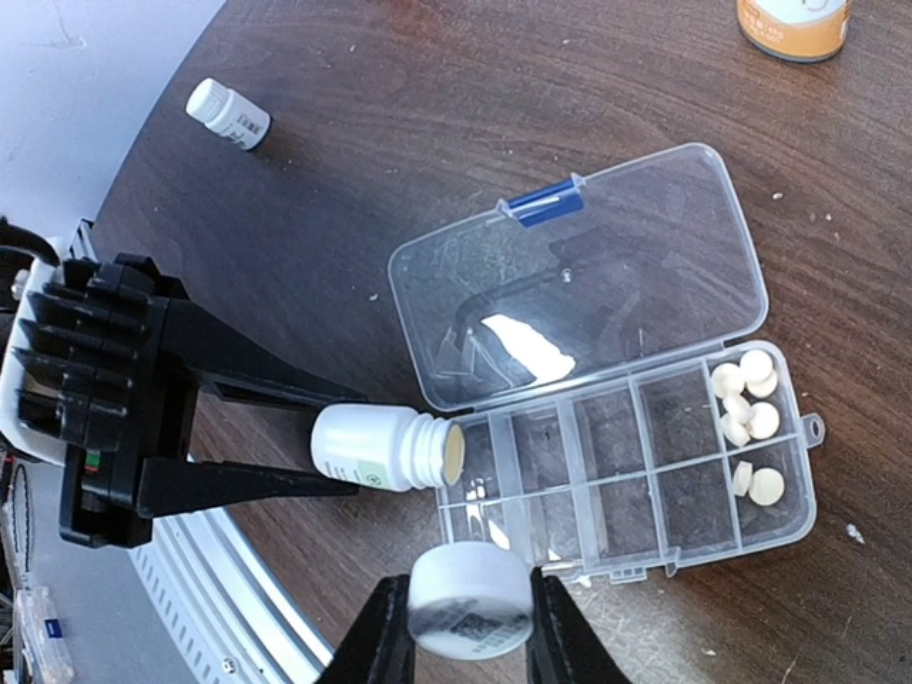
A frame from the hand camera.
[request] Looking from the camera, where would a wedge on the pills at pixel x=764, y=421 stop it from drifting sideways into the white bottle at pixel x=385, y=446, left or right? Return JSON.
[reply] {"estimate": "left"}
[request] Which horizontal direction in the image must a gripper holding the pills at pixel x=764, y=421 go to deliver it to the white bottle at pixel x=385, y=446, left or right? Return JSON.
[reply] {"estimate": "left"}
[request] In a depth map coloured red for near and blue for far, would the cap at pixel x=470, y=602 be redder than the pills at pixel x=764, y=421? Return JSON.
[reply] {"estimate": "yes"}
